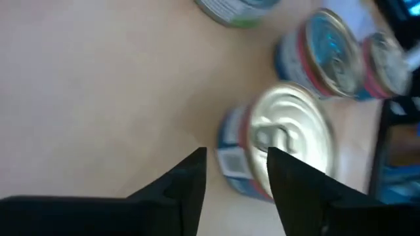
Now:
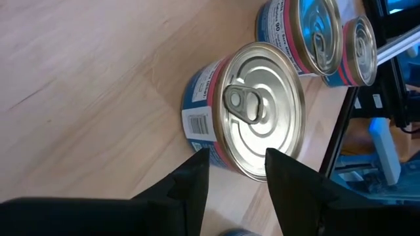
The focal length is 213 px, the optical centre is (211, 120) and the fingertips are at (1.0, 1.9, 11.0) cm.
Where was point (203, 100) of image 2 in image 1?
[235, 141]
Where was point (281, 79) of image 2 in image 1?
[306, 111]
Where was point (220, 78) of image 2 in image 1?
[247, 121]
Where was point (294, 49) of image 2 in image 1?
[313, 78]
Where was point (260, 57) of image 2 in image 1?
[283, 95]
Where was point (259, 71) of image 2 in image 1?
[283, 107]
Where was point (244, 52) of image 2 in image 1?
[266, 94]
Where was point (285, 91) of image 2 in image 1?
[311, 121]
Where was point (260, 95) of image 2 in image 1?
[287, 129]
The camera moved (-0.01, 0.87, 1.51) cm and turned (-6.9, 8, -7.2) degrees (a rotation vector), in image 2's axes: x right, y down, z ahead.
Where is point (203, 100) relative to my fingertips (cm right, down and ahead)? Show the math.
Same point in image 1: (235, 141)
Lens distortion: small
With the camera's turn undone = (235, 141) rotated by (6.9, -8, 7.2) degrees = (204, 116)
Disparity in y = 116 - 100 = 16 px
Pixels from centre = 116 - 120 = -4 px
Depth = (focal length * move down - pixels from centre * move ahead) / disparity = (213 * 0.87 - (-4) * 1.51) / 16 = (185.31 - (-6.04)) / 16 = 191.35 / 16 = 12.0 cm
Right of the camera = (x - centre x) * depth / focal length = (203 - 211) * 12.0 / 213 = -0.5 cm
Down from the camera = (y - centre y) * depth / focal length = (100 - 120) * 12.0 / 213 = -1.1 cm
From the fingertips = (right, down, depth) - fingertips = (-0.5, -1.1, 12.0) - (1.0, 1.9, 11.0) = (-1.5, -3.0, 1.0) cm
If I closed now, would that point be between the fingertips? no
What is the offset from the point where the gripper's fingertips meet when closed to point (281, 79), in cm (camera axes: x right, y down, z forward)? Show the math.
Same point in image 1: (306, 111)
Lens distortion: small
With the camera's turn undone = (306, 111) rotated by (6.9, -8, 7.2) degrees = (275, 96)
Disparity in y = 96 - 79 = 17 px
Pixels from centre = 96 - 120 = -24 px
Depth = (focal length * move down - pixels from centre * move ahead) / disparity = (213 * 0.87 - (-24) * 1.51) / 17 = (185.31 - (-36.24)) / 17 = 221.55 / 17 = 13.0 cm
Right of the camera = (x - centre x) * depth / focal length = (281 - 211) * 13.0 / 213 = 4.3 cm
Down from the camera = (y - centre y) * depth / focal length = (79 - 120) * 13.0 / 213 = -2.5 cm
From the fingertips = (right, down, depth) - fingertips = (4.3, -2.5, 13.0) - (1.0, 1.9, 11.0) = (3.3, -4.4, 2.0) cm
If I closed now, would that point be between the fingertips? no
